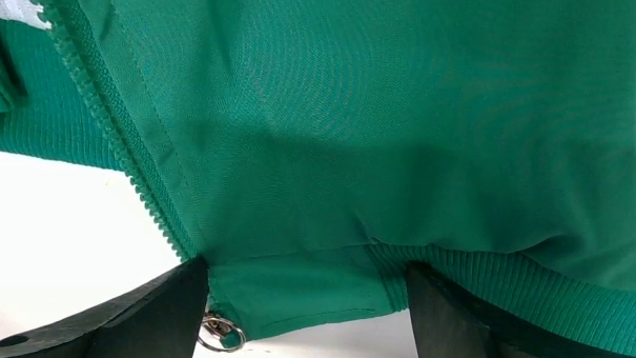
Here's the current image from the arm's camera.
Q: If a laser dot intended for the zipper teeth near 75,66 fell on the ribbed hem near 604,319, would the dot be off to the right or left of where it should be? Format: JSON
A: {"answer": "right"}
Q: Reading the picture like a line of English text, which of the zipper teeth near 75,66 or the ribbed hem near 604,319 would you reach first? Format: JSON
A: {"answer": "the zipper teeth"}
